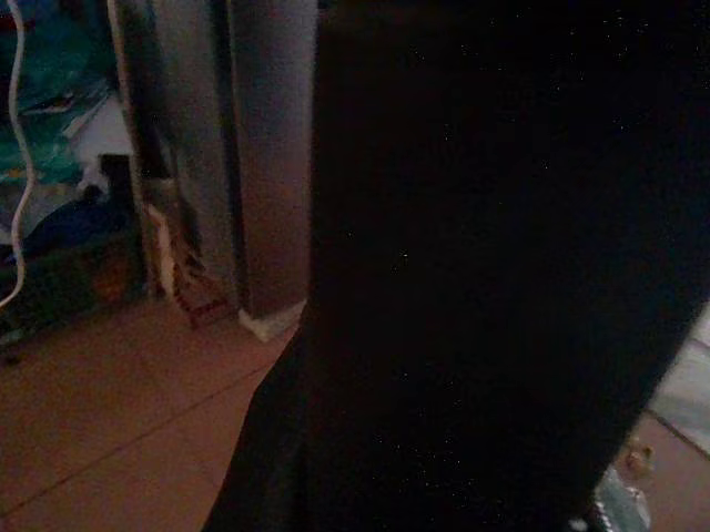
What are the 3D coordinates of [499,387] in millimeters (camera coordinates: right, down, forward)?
(17, 15, 54)

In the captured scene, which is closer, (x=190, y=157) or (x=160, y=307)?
(x=190, y=157)

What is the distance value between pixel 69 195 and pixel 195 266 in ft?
1.001

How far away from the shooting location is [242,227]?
2.730ft

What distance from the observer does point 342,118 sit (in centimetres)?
4.9

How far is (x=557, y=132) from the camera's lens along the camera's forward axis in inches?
1.79

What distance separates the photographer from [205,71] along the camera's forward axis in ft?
2.255

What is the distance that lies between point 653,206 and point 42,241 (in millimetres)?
1001

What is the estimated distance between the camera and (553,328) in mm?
50

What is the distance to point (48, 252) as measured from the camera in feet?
2.734

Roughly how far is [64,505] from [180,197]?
0.628 meters

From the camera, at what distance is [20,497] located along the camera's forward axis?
2.512 ft

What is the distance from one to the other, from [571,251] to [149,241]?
1.062m

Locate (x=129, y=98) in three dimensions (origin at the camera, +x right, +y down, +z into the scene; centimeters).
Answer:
(-41.4, -29.5, 80.4)

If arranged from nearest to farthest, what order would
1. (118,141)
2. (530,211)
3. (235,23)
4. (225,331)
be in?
(530,211) → (235,23) → (118,141) → (225,331)

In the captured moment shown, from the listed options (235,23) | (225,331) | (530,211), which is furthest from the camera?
(225,331)

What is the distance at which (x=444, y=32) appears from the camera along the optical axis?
0.045 meters

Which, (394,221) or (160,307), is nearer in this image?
(394,221)

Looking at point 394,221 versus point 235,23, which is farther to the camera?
point 235,23

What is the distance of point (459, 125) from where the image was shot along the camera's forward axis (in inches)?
1.81

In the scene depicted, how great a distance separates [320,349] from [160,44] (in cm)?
88.3

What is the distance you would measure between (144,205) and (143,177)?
0.059 metres

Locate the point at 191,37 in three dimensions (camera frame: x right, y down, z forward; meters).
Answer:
(-0.254, -0.343, 0.679)
